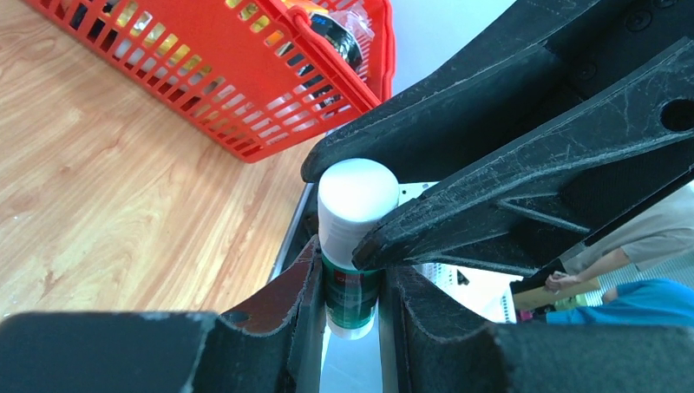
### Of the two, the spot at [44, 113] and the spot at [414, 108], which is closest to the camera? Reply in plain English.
Comparing the spot at [44, 113] with the spot at [414, 108], the nearer to the camera is the spot at [414, 108].

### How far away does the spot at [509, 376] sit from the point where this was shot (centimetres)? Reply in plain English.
The photo places the spot at [509, 376] at a depth of 3.4 cm.

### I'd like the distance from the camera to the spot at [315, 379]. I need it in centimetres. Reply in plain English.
Judging by eye, the spot at [315, 379] is 10.1 cm from the camera.

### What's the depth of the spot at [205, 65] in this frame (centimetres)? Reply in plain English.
From where the picture was taken, the spot at [205, 65] is about 42.9 cm away.

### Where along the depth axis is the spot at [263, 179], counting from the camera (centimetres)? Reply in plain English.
The camera sees the spot at [263, 179] at a depth of 58.9 cm.

